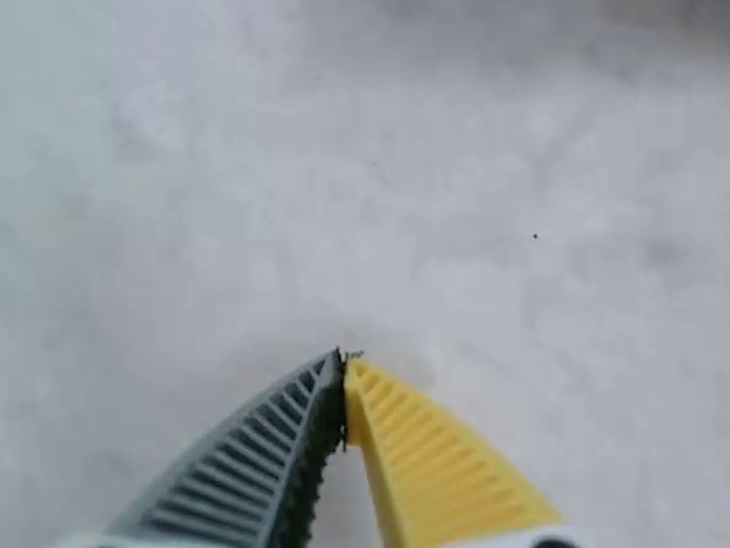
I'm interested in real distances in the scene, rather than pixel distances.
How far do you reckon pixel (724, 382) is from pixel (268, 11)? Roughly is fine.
15 cm
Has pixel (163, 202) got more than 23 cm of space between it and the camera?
no
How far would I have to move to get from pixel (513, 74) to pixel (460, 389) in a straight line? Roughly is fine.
8 cm
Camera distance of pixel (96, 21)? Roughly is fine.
17 cm
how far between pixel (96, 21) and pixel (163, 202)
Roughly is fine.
6 cm
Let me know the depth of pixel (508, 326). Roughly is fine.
13 cm
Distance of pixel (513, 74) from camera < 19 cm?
yes
